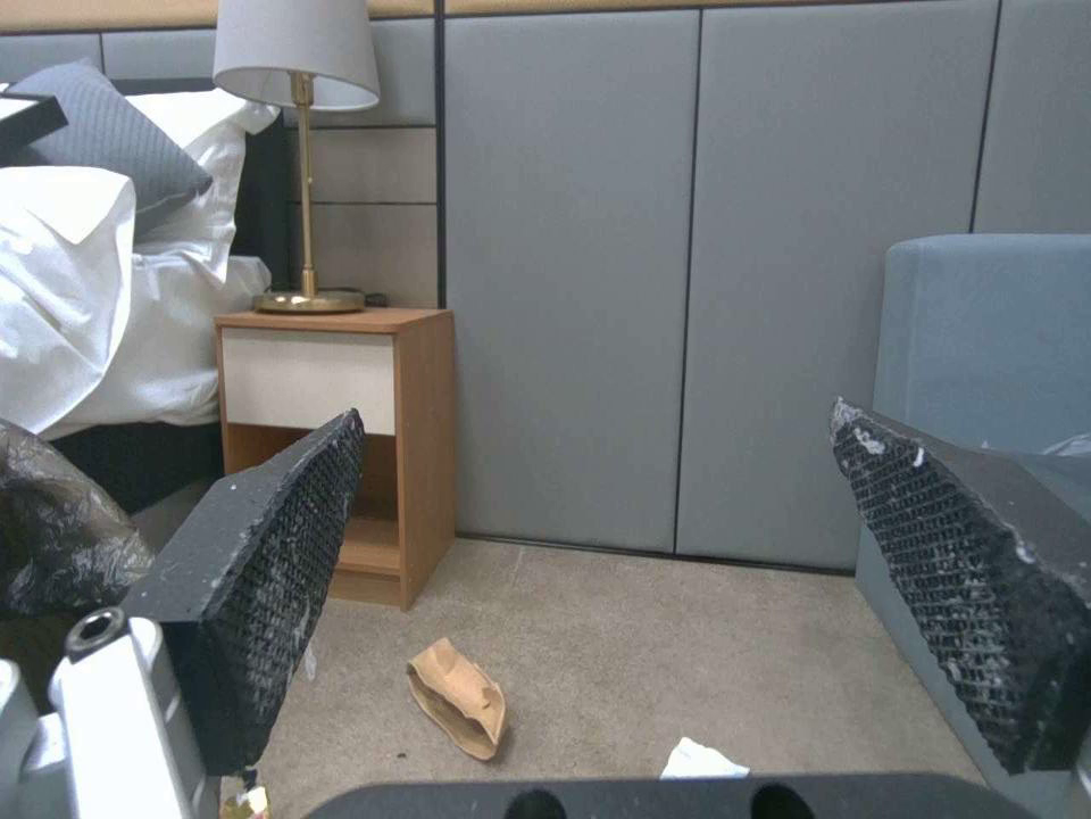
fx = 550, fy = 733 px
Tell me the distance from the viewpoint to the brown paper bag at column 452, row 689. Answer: 0.825 m
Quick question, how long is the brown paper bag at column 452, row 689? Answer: 0.170 m
